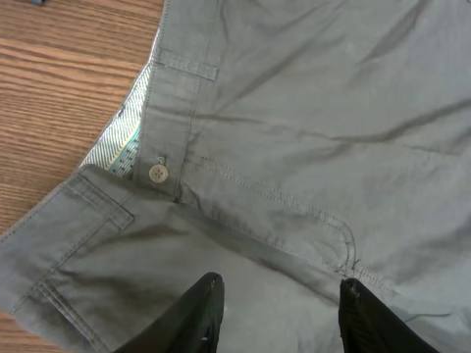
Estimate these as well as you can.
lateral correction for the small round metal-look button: left
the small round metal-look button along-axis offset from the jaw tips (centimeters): 17
